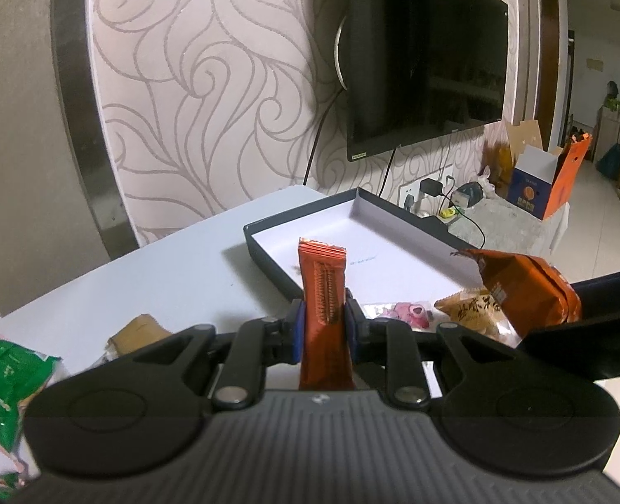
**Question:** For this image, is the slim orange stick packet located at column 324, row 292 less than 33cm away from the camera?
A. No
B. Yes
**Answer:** B. Yes

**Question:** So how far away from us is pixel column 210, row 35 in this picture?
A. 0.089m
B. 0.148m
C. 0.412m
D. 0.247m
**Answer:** C. 0.412m

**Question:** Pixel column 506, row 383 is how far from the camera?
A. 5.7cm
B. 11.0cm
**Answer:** A. 5.7cm

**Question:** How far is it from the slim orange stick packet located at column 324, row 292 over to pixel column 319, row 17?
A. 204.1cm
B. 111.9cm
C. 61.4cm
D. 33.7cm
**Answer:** C. 61.4cm

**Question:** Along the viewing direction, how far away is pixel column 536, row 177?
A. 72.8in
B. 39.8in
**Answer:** B. 39.8in

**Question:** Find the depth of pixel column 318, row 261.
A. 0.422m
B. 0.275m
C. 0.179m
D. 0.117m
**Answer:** C. 0.179m

